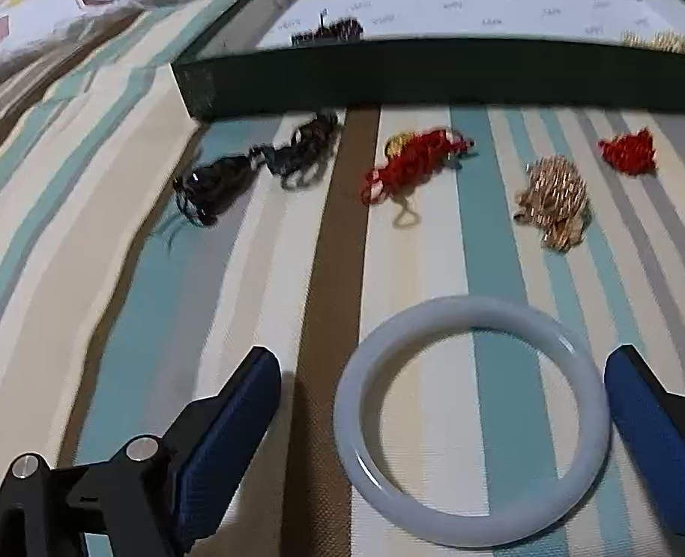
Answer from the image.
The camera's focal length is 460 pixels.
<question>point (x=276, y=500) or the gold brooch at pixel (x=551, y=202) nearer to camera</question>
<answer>point (x=276, y=500)</answer>
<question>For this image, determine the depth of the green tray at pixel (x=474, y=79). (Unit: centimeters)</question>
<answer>19.2 cm</answer>
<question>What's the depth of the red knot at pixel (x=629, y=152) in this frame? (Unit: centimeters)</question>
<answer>15.4 cm</answer>
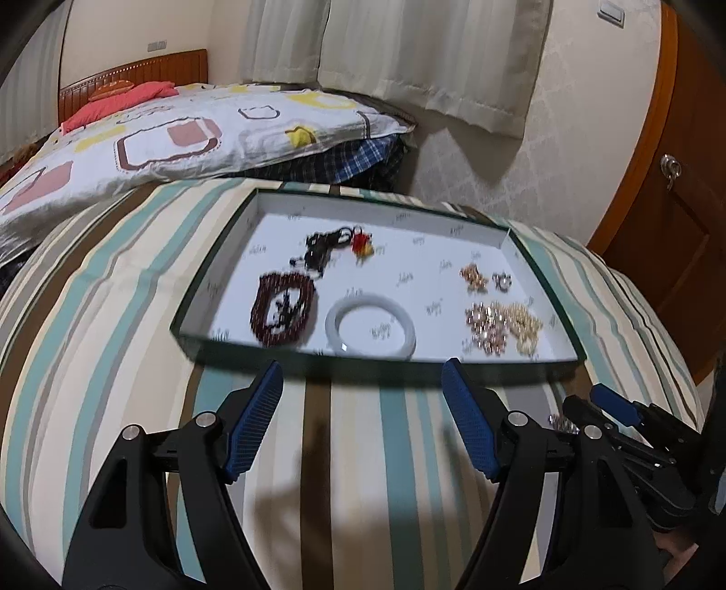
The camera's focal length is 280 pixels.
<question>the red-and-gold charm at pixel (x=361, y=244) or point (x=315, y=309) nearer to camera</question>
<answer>point (x=315, y=309)</answer>
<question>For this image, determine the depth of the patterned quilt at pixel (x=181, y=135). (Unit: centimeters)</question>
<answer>46.9 cm</answer>
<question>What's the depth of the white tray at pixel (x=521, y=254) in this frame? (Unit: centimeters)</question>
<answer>30.5 cm</answer>
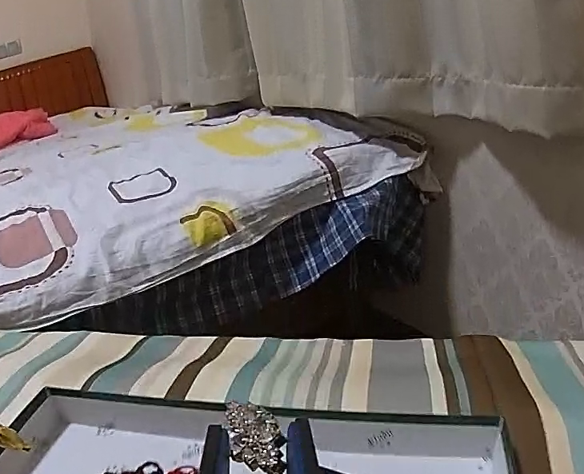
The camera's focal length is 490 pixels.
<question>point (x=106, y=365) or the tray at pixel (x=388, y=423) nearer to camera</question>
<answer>the tray at pixel (x=388, y=423)</answer>
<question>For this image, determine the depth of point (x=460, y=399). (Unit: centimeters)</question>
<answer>31.8 cm</answer>
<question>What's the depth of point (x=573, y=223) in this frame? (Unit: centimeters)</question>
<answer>72.8 cm</answer>
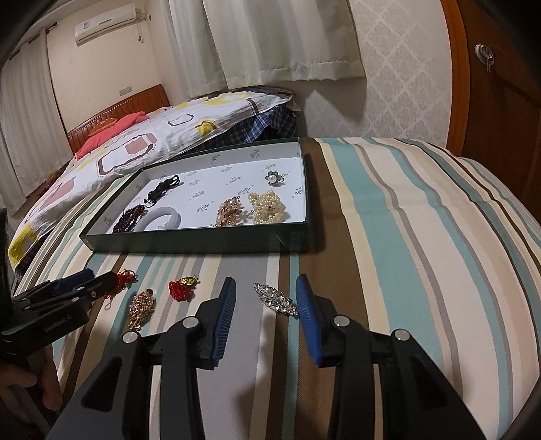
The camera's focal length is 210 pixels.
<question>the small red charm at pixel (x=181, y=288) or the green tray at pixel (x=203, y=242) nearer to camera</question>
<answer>the small red charm</answer>
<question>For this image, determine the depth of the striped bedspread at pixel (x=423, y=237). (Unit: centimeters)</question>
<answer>16.4 cm</answer>
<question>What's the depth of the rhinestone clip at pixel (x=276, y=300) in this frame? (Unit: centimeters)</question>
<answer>14.9 cm</answer>
